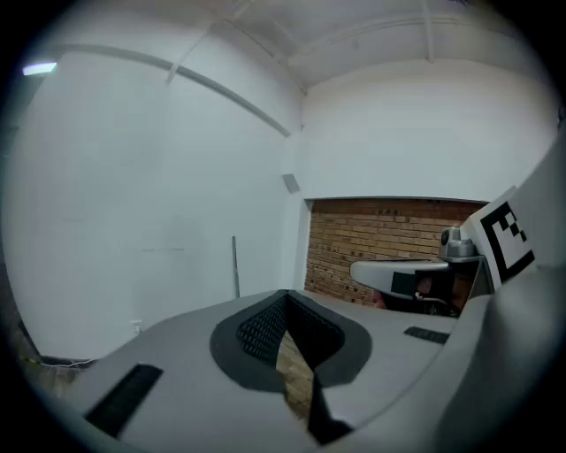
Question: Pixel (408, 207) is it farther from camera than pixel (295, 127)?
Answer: no

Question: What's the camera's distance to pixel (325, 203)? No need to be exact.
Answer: 1342 mm

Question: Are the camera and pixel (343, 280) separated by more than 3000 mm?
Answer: no

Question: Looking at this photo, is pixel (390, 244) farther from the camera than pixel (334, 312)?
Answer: yes

